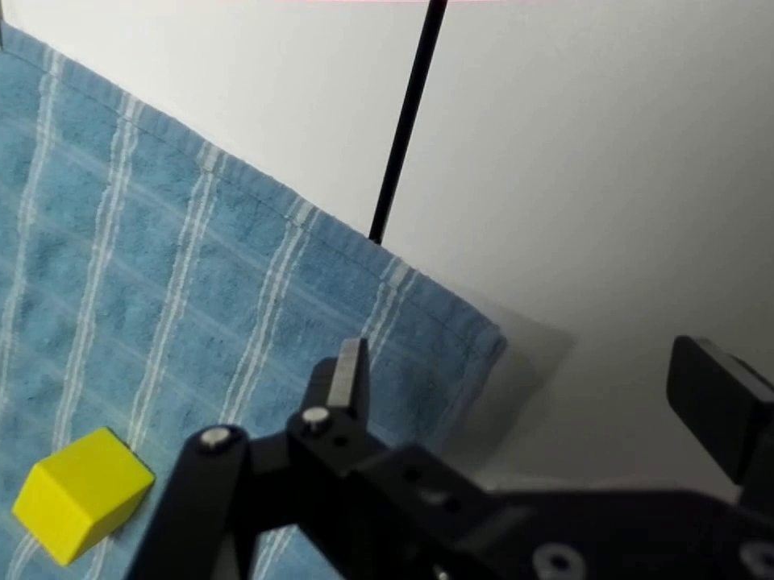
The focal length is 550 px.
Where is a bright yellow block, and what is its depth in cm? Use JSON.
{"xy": [84, 488], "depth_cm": 32.3}
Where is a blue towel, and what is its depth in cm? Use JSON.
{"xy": [138, 288], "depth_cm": 32.4}
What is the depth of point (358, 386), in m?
0.133
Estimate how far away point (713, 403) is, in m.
0.138
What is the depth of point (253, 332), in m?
0.300
